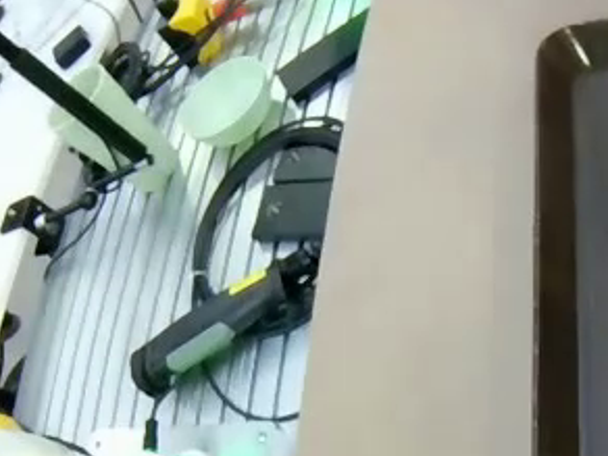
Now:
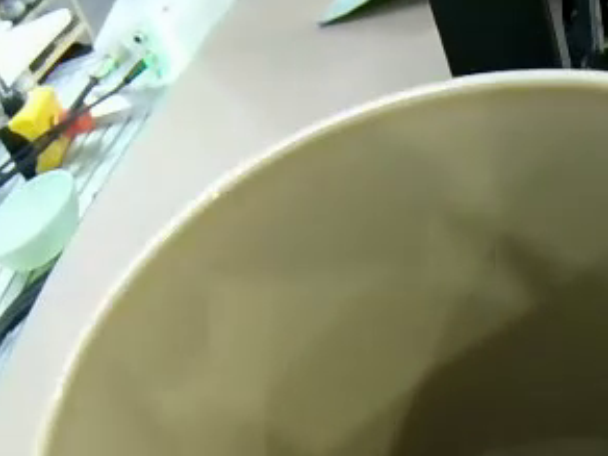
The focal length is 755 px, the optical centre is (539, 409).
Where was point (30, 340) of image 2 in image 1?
[346, 199]
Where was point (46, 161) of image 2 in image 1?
[210, 50]
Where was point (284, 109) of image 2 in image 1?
[500, 7]
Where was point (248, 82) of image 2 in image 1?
out of view
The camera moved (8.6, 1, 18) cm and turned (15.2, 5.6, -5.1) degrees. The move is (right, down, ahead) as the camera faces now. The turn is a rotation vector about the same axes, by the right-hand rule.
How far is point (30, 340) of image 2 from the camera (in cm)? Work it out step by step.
Match in image 1: (346, 199)
Lens distortion: too large to triangulate
Depth by eye ~ 32.6 cm
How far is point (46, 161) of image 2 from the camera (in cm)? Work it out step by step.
Match in image 1: (210, 50)
Lens distortion: too large to triangulate
Depth by eye ~ 69.7 cm
